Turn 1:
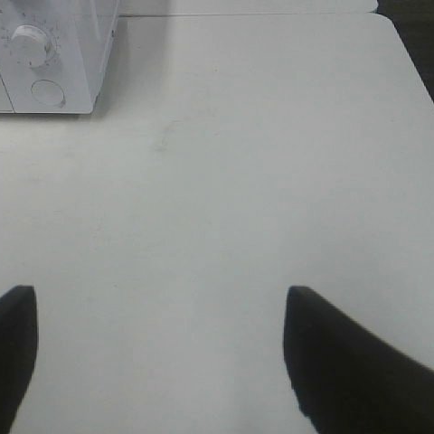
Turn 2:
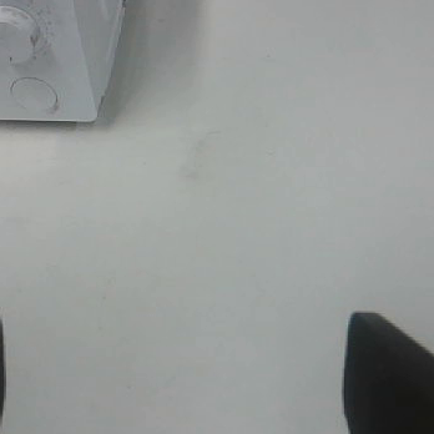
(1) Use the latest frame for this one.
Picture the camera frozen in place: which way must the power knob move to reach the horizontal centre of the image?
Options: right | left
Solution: right
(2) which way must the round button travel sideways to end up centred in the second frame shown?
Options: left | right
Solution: right
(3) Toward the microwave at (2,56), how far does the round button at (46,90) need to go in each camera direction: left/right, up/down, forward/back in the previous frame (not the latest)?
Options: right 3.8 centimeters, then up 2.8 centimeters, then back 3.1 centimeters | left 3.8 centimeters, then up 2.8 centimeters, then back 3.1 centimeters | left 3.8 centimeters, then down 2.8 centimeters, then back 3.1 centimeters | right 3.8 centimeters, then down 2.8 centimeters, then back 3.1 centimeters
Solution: left 3.8 centimeters, then up 2.8 centimeters, then back 3.1 centimeters
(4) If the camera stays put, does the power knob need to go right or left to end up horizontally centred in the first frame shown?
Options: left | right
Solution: right
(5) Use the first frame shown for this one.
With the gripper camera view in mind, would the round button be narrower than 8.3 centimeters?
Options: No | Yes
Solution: Yes
